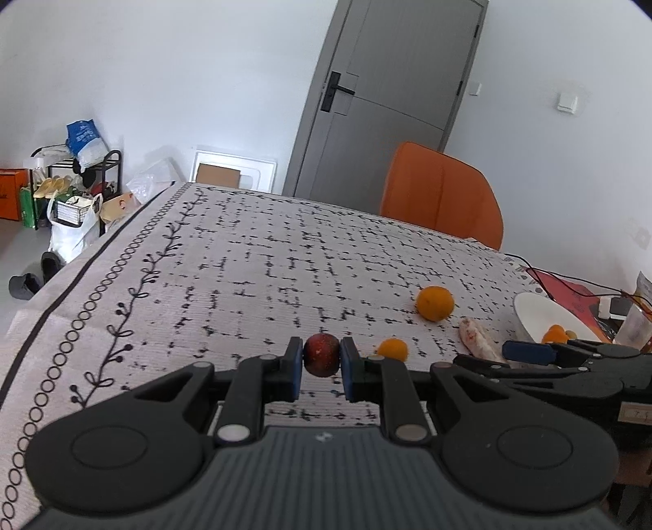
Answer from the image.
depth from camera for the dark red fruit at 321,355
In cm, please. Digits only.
12.8
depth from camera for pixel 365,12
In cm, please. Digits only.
117.4
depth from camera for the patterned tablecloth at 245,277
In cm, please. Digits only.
26.3
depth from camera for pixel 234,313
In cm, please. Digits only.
22.1
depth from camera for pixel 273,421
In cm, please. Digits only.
15.7
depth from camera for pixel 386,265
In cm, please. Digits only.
36.4
